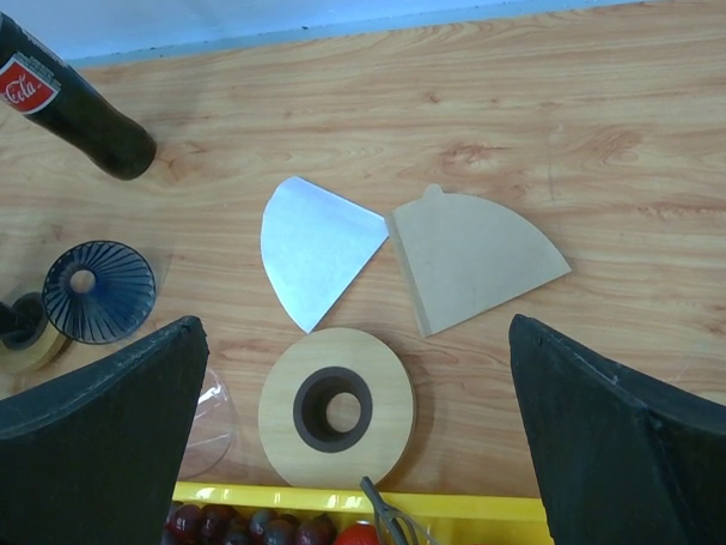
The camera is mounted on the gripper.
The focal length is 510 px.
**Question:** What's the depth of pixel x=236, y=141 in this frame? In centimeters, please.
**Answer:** 53.6

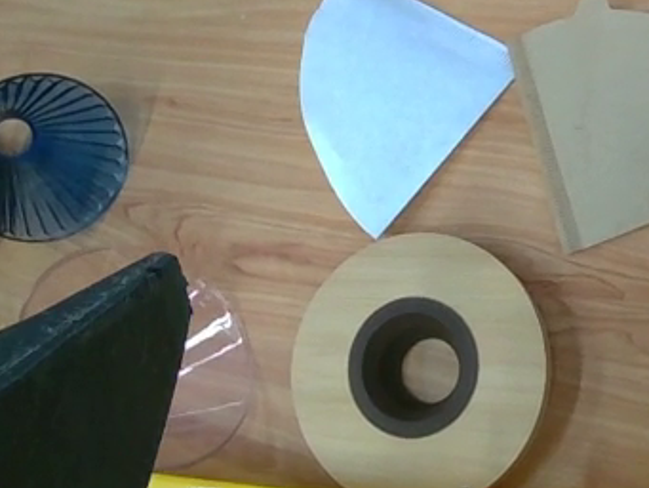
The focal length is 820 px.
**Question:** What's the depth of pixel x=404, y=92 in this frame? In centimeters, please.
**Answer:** 40.8

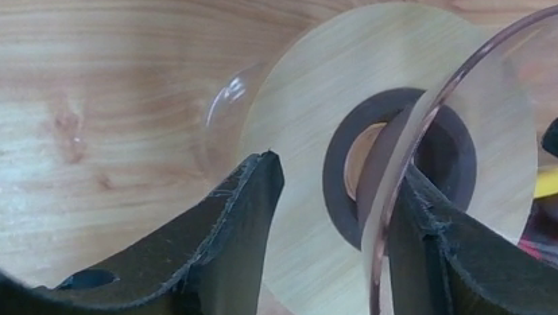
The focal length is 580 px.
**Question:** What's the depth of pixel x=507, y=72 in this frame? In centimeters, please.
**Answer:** 20.6

